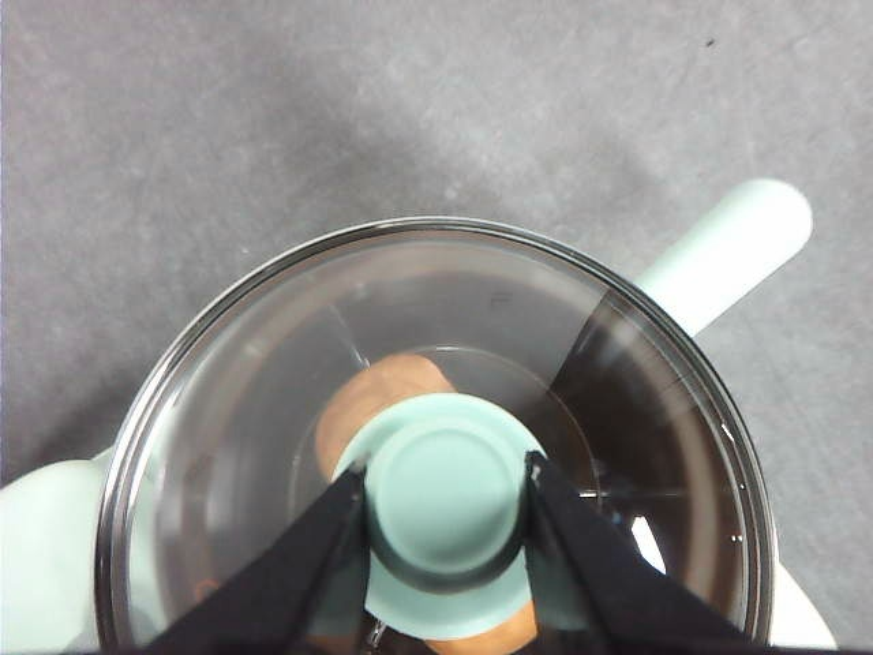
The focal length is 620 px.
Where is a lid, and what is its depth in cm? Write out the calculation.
Position in the image: (283, 419)
Edges: (120, 434), (745, 434)
Span in the image = 745 − 120 = 625 px
Physical span ≈ 16.3 cm
Distance from the camera = focal length × physical span ÷ span in the image = 620 × 16.3 ÷ 625 = 16.2 cm
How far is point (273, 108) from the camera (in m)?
0.355
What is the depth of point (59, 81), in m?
0.358
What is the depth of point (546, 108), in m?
0.359
